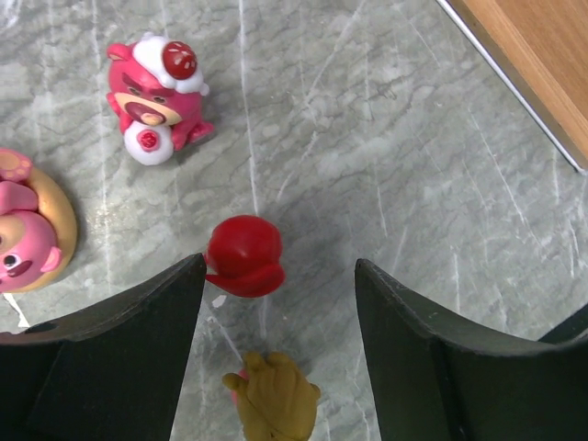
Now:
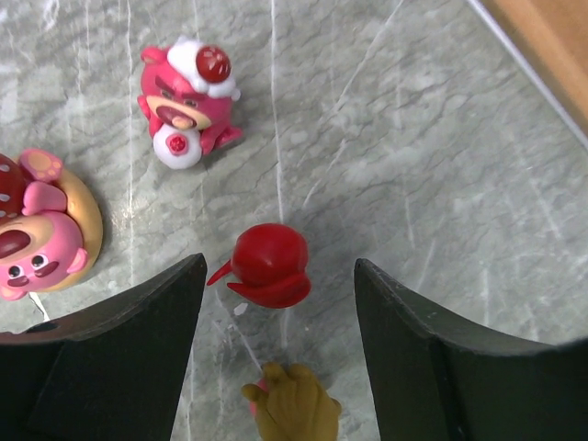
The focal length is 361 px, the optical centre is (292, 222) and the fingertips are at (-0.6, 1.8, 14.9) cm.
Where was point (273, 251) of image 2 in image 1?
[248, 243]
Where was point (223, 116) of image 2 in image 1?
[193, 111]
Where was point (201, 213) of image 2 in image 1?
[176, 208]
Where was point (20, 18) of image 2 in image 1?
out of view
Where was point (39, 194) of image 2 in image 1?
[9, 193]
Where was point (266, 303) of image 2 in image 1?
[243, 293]
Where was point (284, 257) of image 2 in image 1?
[259, 249]
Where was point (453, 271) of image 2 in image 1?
[425, 256]
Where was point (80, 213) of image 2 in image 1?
[52, 212]
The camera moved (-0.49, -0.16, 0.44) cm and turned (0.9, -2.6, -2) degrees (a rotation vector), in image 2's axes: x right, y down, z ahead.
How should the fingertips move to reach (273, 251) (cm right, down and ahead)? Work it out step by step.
Match in image 1: (248, 243)
Lens distortion: small
Corrected for the turn = (248, 243) rotated by (-0.9, 2.6, 2) degrees = (264, 247)
Shift in x = 264 - 273 = -9 px, too small to triangulate
Depth by eye ≈ 14.9 cm
Right of the camera = (x - centre x) × depth / focal length = (273 - 292) × 14.9 / 361 = -0.8 cm
Down from the camera = (y - centre y) × depth / focal length = (251 - 222) × 14.9 / 361 = 1.2 cm
From the fingertips = (right, down, depth) - fingertips = (-0.8, 1.2, 14.9) - (-0.6, 1.8, 14.9) = (-0.2, -0.6, 0.0) cm
Between the fingers? yes
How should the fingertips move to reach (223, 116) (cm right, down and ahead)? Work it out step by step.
Match in image 1: (193, 111)
Lens distortion: small
Corrected for the turn = (193, 111) rotated by (-0.9, 2.6, 2) degrees = (215, 115)
Shift in x = 215 - 223 = -8 px, too small to triangulate
Depth by eye ≈ 15.6 cm
Right of the camera = (x - centre x) × depth / focal length = (223 - 292) × 15.6 / 361 = -3.0 cm
Down from the camera = (y - centre y) × depth / focal length = (116 - 222) × 15.6 / 361 = -4.6 cm
From the fingertips = (right, down, depth) - fingertips = (-3.0, -4.6, 15.6) - (-0.6, 1.8, 14.9) = (-2.4, -6.4, 0.7) cm
Between the fingers? no
